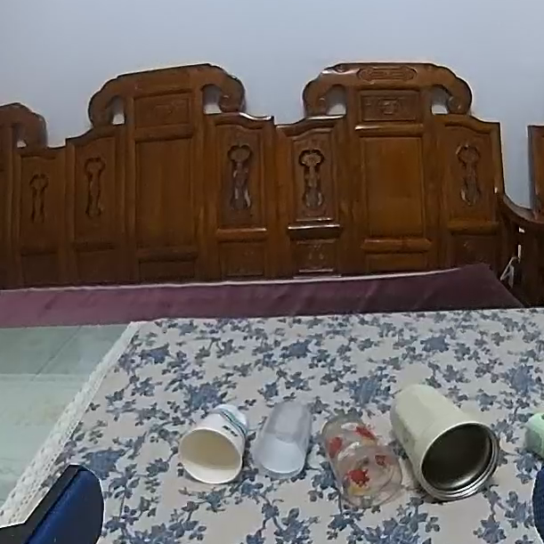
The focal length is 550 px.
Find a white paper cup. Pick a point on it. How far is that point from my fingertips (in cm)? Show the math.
Where the fingertips would meet: pixel (319, 457), depth ≈ 13.1 cm
White paper cup: pixel (214, 446), depth ≈ 57.6 cm
Forward = object depth − fingertip depth = 57.6 − 13.1 = 44.5 cm
Right of the fingertips ≈ -11.5 cm
Down from the fingertips ≈ 10.9 cm
Distance = √(forward² + right² + down²) = √(44.5² + (-11.5)² + 10.9²) = 47.2 cm
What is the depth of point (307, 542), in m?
0.494
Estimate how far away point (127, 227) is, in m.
1.677
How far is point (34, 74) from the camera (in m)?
1.601
